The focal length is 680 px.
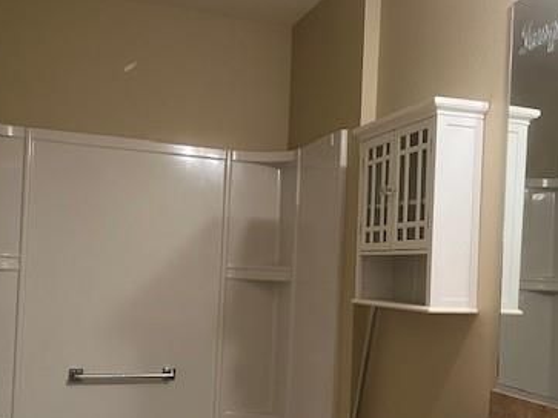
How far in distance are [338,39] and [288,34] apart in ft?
2.17

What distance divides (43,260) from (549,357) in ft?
7.49

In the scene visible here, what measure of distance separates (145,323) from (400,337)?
4.56ft

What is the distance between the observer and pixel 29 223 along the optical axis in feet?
10.1

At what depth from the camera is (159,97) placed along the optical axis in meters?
3.36

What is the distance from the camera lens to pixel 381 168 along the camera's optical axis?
222 cm

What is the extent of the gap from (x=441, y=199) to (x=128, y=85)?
1.92 meters

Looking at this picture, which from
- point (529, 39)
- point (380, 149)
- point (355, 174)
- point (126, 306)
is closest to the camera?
point (529, 39)

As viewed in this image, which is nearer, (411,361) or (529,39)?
(529,39)

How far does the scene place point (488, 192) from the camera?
1.95 m

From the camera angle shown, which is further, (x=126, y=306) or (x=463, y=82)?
(x=126, y=306)

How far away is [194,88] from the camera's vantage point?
3426mm

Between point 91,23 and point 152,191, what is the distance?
830 mm

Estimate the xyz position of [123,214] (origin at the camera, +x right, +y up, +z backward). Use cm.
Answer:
(-74, -3, -324)

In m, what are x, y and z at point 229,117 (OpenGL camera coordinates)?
(-0.25, 0.46, -3.48)

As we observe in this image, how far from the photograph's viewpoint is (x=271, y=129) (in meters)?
3.54

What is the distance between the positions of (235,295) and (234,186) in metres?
0.55

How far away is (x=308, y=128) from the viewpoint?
3276mm

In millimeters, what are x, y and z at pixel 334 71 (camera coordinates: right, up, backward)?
(243, 597, -3009)

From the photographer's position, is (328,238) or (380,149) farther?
(328,238)

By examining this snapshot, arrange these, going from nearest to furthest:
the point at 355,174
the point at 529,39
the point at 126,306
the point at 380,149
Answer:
1. the point at 529,39
2. the point at 380,149
3. the point at 355,174
4. the point at 126,306

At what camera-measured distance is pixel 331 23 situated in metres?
3.08

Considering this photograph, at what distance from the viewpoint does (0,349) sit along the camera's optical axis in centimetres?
300
